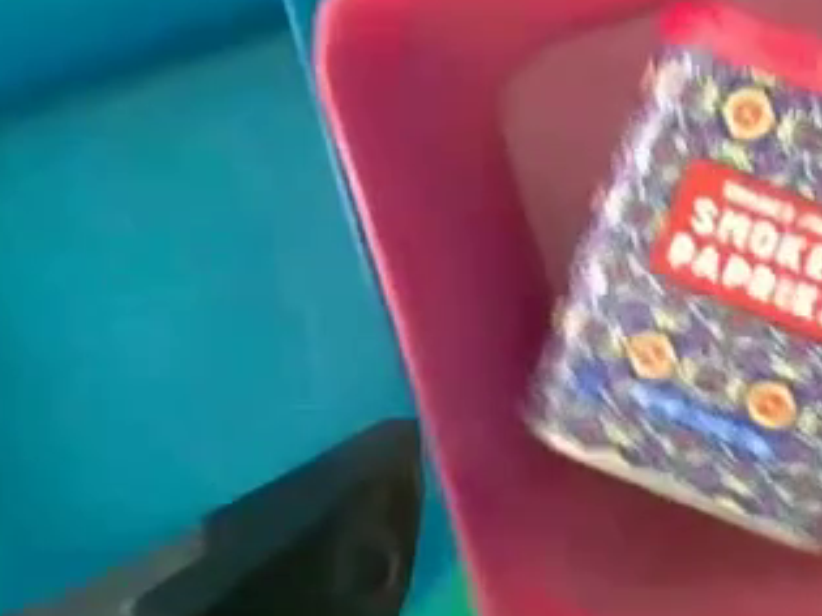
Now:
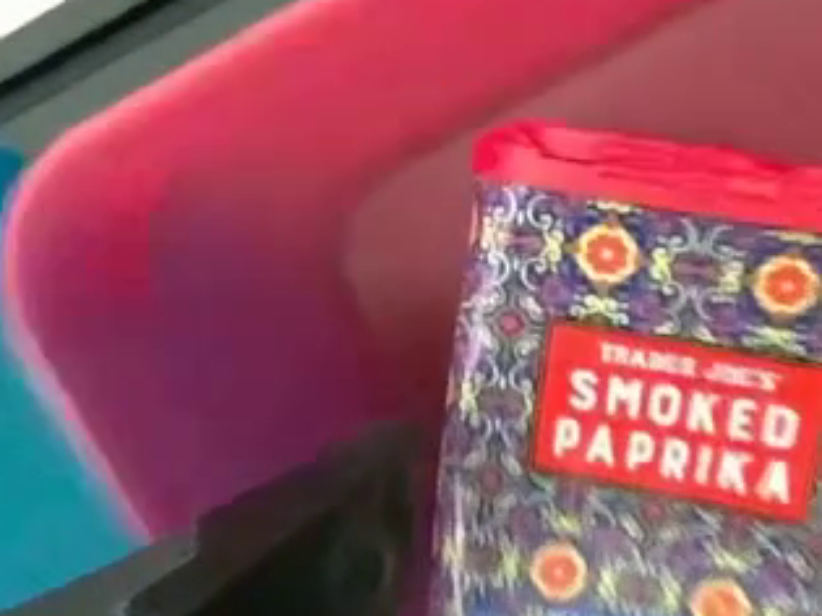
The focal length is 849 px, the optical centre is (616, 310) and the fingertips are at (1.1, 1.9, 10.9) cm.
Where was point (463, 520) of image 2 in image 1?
[586, 302]
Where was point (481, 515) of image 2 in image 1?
[602, 301]
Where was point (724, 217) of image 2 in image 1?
out of view
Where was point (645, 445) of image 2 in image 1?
[742, 268]
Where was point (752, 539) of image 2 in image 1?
[807, 356]
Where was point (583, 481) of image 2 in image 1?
[687, 288]
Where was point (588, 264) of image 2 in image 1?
[732, 120]
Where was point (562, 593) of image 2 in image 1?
[650, 372]
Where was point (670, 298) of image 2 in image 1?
[787, 157]
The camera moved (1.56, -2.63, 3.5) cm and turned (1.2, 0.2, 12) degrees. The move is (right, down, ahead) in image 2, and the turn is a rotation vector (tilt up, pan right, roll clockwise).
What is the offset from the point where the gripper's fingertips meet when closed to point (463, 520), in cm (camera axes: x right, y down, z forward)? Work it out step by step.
Same point in image 1: (586, 302)
Lens distortion: small
With the camera's turn undone = (586, 302) rotated by (-1.2, -0.2, -12) degrees = (584, 326)
Parallax in y = 326 - 520 = -194 px
Pixels from centre = 326 - 310 = 16 px
Depth = (focal length · move down - pixels from centre · move ahead) / parallax = (849 · (-2.63) - 16 · 3.5) / (-194) = (-2232.87 - 56) / (-194) = -2288.87 / (-194) = 11.8 cm
Right of the camera = (x - centre x) · depth / focal length = (463 - 616) · 11.8 / 849 = -2.1 cm
Down from the camera = (y - centre y) · depth / focal length = (520 - 310) · 11.8 / 849 = 2.9 cm
From the fingertips = (right, down, depth) - fingertips = (-2.1, 2.9, 11.8) - (1.1, 1.9, 10.9) = (-3.2, 1.0, 0.9) cm
Between the fingers? maybe
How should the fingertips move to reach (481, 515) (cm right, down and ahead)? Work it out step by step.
Same point in image 1: (602, 301)
Lens distortion: small
With the camera's turn undone = (602, 301) rotated by (-1.2, -0.2, -12) degrees = (599, 322)
Parallax in y = 322 - 515 = -193 px
Pixels from centre = 322 - 310 = 12 px
Depth = (focal length · move down - pixels from centre · move ahead) / parallax = (849 · (-2.63) - 12 · 3.5) / (-193) = (-2232.87 - 42) / (-193) = -2274.87 / (-193) = 11.8 cm
Right of the camera = (x - centre x) · depth / focal length = (481 - 616) · 11.8 / 849 = -1.9 cm
Down from the camera = (y - centre y) · depth / focal length = (515 - 310) · 11.8 / 849 = 2.8 cm
From the fingertips = (right, down, depth) - fingertips = (-1.9, 2.8, 11.8) - (1.1, 1.9, 10.9) = (-3.0, 0.9, 0.9) cm
Between the fingers? maybe
